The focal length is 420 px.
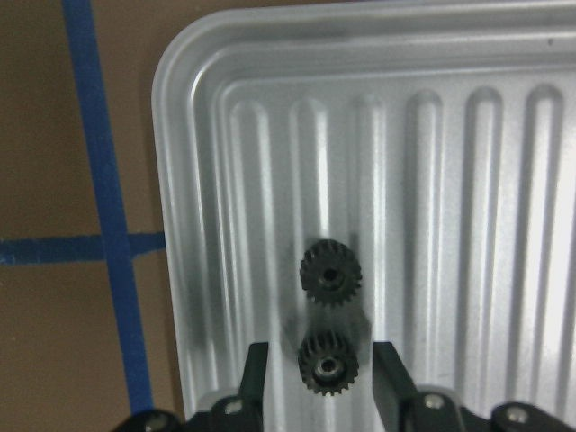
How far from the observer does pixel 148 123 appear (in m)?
0.150

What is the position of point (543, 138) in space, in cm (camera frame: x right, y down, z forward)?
(8.8, -2.7, 14.5)

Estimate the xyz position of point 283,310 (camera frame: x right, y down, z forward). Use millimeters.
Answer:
(-2, 36, 160)

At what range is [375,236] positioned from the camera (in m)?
0.153

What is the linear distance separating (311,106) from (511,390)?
0.134 meters

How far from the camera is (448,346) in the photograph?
6.34 inches

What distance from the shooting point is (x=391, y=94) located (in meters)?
0.143

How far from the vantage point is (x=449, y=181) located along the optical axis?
0.487 feet

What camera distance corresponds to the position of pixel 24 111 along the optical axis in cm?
15.0

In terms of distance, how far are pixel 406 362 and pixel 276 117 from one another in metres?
0.105

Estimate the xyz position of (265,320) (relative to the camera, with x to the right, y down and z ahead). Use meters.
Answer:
(-0.010, 0.040, 0.161)

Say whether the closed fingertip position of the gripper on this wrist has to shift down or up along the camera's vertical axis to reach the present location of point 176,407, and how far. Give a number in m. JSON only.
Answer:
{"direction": "down", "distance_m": 0.021}

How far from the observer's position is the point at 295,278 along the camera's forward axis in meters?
0.157

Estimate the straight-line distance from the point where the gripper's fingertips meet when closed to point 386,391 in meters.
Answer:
0.032

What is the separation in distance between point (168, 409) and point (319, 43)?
153 millimetres

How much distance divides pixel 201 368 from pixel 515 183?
0.444ft

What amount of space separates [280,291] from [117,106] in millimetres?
89

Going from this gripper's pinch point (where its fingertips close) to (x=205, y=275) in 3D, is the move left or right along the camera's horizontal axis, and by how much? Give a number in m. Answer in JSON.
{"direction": "left", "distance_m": 0.043}

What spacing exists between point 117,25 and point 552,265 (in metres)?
0.177

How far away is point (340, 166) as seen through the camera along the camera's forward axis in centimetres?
14.9

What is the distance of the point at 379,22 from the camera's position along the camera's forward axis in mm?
136

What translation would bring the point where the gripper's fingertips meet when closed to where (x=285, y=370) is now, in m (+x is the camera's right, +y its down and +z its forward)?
(-0.013, 0.003, 0.005)
